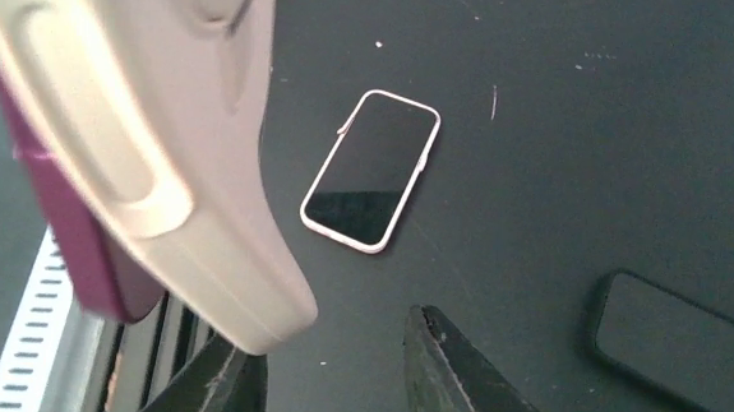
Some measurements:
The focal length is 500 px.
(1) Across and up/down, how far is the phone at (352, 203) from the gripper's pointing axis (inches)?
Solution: right: 0.6 inches, down: 5.7 inches
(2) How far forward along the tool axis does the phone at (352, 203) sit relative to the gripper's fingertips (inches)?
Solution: 11.4 inches
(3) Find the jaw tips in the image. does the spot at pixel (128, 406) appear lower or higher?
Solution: lower
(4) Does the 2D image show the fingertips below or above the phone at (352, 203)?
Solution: below
